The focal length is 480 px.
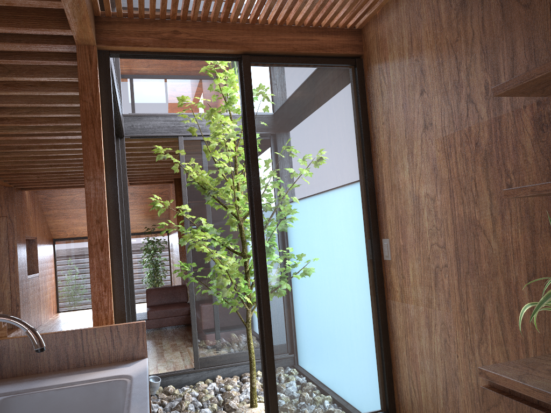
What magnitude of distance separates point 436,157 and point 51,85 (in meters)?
2.52

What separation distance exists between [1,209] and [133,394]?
7.02 metres

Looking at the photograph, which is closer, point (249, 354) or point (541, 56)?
point (541, 56)

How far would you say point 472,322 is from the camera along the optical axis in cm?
213

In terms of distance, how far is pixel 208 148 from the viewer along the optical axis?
142 inches

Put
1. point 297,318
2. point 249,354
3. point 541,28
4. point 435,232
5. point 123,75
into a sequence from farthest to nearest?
point 123,75
point 249,354
point 297,318
point 435,232
point 541,28

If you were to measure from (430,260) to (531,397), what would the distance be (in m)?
1.18

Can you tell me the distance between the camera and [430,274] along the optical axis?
243 centimetres

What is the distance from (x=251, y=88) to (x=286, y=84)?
227mm

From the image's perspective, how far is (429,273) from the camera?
2436 millimetres

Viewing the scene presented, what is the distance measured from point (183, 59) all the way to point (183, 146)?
2.04 m

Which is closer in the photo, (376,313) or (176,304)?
(376,313)

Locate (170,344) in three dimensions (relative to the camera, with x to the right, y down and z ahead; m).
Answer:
(-1.37, 1.66, 5.82)

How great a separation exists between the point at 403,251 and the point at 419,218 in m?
0.26

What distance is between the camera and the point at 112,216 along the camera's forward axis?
8.32 ft

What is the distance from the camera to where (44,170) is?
614 centimetres

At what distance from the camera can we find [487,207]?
1993mm

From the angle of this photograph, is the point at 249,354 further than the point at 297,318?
Yes

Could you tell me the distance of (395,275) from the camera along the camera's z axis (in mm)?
2764

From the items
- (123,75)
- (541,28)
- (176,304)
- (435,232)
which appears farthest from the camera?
(176,304)

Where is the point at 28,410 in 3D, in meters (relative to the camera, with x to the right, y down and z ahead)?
(-0.77, 0.61, 1.45)

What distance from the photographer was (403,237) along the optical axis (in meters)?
2.65

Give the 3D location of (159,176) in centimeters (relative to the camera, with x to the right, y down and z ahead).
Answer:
(-192, -51, 738)
